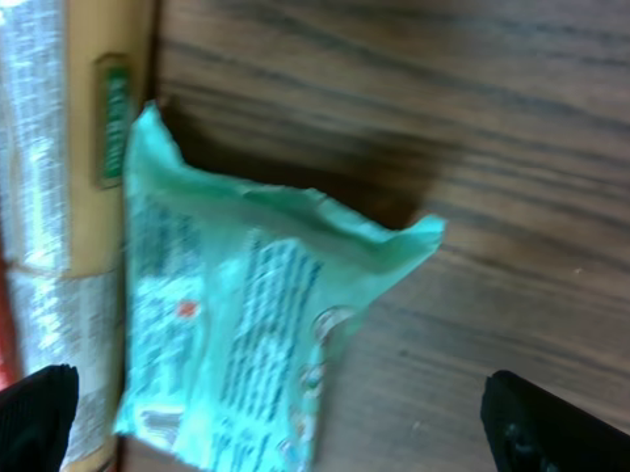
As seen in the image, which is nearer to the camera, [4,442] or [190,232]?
[4,442]

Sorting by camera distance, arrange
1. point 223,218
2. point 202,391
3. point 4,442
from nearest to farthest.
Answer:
point 4,442
point 223,218
point 202,391

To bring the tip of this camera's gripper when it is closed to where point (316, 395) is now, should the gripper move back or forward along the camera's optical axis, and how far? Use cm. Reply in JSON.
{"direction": "forward", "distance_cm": 1.9}

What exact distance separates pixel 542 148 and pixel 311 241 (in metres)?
0.060

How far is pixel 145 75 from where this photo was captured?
0.353 ft

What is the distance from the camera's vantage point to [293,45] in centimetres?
10.5

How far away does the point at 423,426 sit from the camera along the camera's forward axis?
0.481 feet

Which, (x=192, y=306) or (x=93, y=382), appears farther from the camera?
(x=93, y=382)

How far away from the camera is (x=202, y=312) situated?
0.112 metres

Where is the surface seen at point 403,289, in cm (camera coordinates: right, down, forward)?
(2.6, 1.6, 12.7)

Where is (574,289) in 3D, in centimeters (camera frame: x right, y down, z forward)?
(6.9, 1.4, 11.9)

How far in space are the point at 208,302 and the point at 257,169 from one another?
0.129ft

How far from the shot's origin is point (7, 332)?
0.374 feet

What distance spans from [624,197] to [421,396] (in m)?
0.081

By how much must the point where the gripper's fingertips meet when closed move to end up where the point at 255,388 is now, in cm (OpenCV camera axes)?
(-0.9, 0.8, 2.3)

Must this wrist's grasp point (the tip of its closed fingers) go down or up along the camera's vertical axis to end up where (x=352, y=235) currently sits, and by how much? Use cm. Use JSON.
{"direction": "up", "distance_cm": 3.5}

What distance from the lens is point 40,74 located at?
86 mm

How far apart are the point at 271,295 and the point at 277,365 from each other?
0.82 inches

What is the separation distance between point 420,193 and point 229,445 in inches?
3.69

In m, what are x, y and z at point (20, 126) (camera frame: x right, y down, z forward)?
(-0.066, -0.025, 0.090)

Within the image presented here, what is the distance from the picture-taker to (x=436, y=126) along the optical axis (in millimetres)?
108

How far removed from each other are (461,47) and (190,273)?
85 mm

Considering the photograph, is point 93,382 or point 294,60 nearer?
point 294,60

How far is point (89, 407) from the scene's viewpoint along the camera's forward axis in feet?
0.454

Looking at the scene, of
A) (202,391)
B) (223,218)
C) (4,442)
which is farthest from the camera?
(202,391)

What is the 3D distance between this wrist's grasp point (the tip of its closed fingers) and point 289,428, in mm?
32

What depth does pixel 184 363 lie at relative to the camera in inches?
4.79
